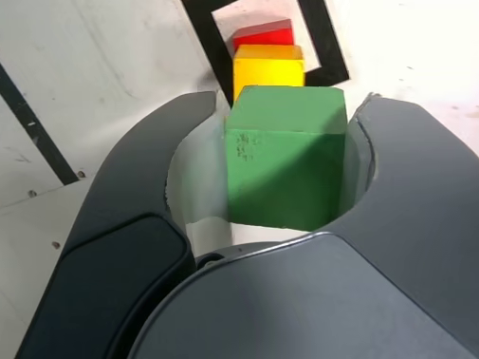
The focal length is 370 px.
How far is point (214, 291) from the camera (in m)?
0.06
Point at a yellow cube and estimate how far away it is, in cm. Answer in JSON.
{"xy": [260, 65], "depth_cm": 21.0}
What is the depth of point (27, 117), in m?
0.34
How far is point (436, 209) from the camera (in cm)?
6.5
